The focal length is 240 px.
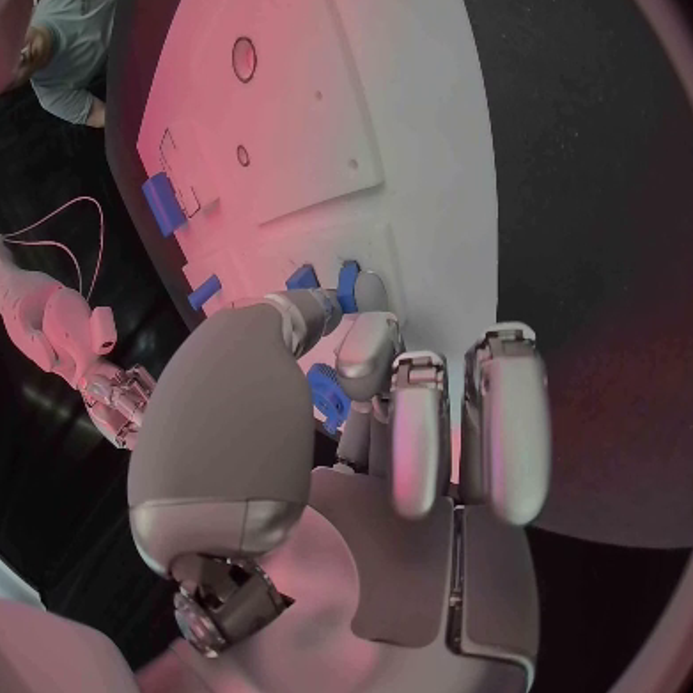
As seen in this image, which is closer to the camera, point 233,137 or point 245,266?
point 233,137

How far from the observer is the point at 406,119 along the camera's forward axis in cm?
8.3

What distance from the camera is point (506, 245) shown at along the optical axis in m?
0.09

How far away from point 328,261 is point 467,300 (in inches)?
3.20

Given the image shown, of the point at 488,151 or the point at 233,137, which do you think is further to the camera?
the point at 233,137

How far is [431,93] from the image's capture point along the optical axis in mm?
71

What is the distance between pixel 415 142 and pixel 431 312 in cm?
7.3

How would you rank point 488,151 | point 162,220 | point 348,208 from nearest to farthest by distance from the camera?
point 488,151, point 348,208, point 162,220

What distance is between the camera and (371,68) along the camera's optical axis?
2.95 inches

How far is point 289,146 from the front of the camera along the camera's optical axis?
0.364ft

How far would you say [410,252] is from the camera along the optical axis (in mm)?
119

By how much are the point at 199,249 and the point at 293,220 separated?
0.18m

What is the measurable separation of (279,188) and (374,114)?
70 mm

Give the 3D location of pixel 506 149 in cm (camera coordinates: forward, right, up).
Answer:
(7.0, 6.3, 5.9)

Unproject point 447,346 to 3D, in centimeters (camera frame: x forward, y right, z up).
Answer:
(13.9, 6.1, 0.0)

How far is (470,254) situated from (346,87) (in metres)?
0.08

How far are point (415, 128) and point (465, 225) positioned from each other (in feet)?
0.13

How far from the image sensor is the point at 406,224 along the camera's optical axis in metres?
0.11

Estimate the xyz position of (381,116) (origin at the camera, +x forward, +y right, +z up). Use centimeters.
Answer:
(8.6, 1.7, 8.0)

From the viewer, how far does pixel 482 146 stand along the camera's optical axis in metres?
0.07

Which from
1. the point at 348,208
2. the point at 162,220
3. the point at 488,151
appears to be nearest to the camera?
the point at 488,151

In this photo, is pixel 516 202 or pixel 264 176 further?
pixel 264 176

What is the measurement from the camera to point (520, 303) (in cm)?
10.1
